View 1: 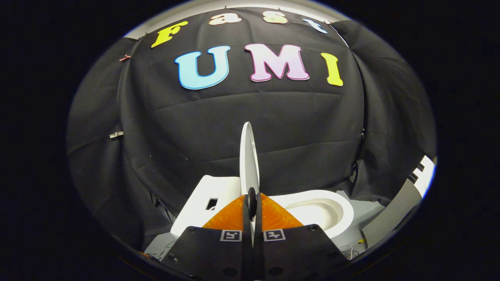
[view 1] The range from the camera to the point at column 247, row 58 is 57.2 cm.
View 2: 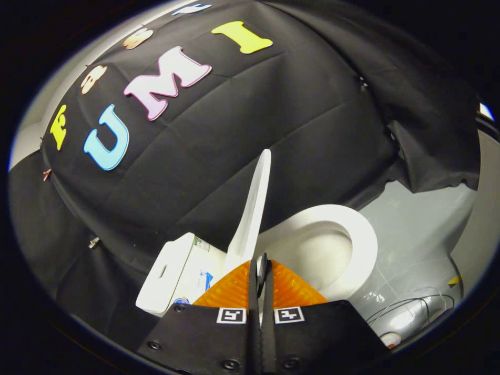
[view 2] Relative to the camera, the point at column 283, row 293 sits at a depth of 8.4 cm.
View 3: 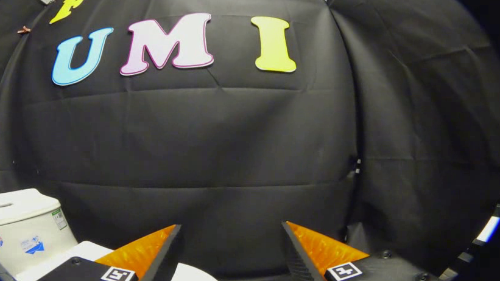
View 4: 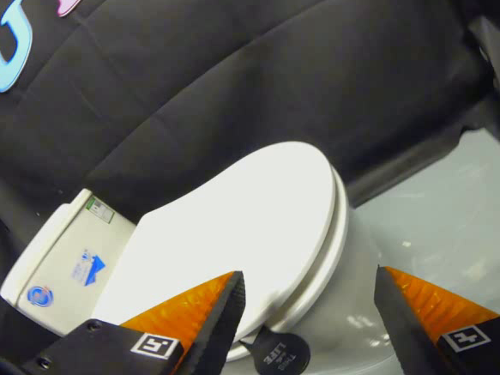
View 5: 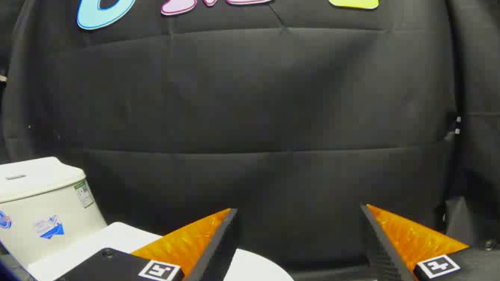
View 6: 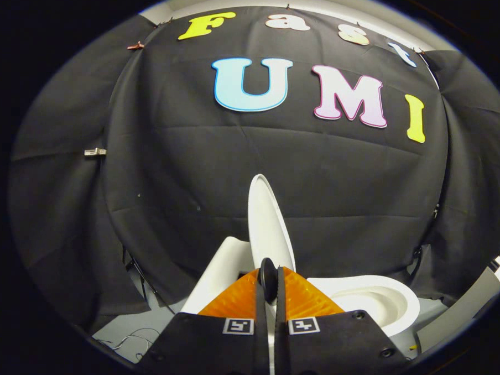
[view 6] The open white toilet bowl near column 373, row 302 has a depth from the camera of 42.0 cm.
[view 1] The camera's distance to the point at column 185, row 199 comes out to 82.7 cm.
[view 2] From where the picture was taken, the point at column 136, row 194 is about 74.1 cm away.
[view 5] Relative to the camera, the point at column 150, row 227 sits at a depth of 74.5 cm.
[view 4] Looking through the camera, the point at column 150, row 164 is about 78.0 cm away.
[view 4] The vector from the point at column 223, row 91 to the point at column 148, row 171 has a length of 34.9 cm.
